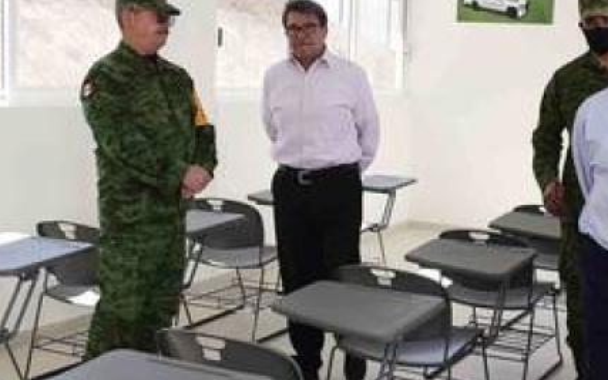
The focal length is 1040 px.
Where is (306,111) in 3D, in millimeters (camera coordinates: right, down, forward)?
(13, -334, 4421)

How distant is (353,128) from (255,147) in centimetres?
277

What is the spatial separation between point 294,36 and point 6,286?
1977mm

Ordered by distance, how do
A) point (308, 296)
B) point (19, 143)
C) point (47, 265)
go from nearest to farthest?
point (308, 296), point (47, 265), point (19, 143)

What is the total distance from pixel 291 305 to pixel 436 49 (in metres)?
6.61

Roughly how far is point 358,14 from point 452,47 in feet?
3.34

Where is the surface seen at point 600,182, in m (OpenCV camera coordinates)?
(0.87, -0.02, 3.02)

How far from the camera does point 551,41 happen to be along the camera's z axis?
29.0ft

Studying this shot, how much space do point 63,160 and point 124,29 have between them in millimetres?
1856

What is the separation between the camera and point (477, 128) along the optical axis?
927cm

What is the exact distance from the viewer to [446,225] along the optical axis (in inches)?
374

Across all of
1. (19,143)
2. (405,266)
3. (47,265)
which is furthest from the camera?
(405,266)

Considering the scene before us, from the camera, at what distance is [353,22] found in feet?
28.7

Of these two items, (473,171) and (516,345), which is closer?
(516,345)

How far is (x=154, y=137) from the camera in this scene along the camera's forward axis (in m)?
3.72

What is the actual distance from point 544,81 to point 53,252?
577 cm

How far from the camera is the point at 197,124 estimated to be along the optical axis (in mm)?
3951

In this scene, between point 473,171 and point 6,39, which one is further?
point 473,171

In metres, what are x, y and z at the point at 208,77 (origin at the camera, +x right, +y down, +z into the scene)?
(-0.60, -0.71, 6.57)

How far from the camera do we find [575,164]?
329 centimetres

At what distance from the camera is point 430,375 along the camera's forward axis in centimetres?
400

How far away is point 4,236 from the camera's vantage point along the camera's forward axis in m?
4.47
